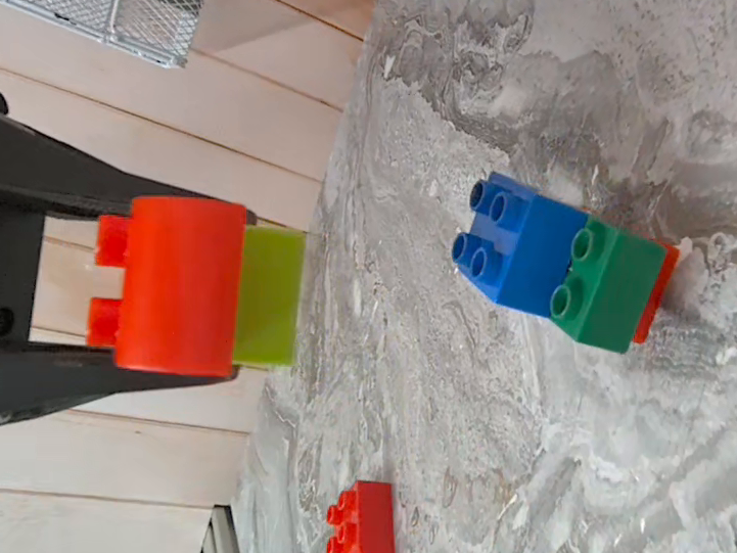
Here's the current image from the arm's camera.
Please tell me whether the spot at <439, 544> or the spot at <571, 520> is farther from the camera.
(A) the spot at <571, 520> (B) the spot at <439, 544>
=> B
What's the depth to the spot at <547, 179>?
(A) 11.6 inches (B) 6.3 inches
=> A
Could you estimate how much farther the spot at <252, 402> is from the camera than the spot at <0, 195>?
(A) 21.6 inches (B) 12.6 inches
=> A
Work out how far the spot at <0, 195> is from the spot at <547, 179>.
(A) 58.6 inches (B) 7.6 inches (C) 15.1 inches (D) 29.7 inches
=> B
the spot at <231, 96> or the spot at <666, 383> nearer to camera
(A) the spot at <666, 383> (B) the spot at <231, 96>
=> A
